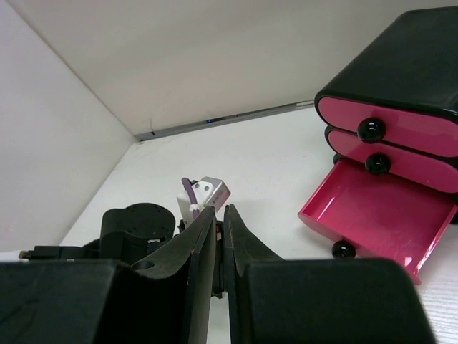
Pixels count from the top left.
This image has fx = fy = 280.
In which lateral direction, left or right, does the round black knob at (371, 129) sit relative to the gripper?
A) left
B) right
B) right
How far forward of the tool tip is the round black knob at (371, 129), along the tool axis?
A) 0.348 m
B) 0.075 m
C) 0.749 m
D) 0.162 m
D) 0.162 m
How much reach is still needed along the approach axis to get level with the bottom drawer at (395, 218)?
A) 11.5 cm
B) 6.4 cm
A) 11.5 cm
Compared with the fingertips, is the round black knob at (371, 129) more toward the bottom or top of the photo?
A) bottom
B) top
B) top
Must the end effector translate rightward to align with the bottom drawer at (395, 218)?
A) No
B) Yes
B) Yes
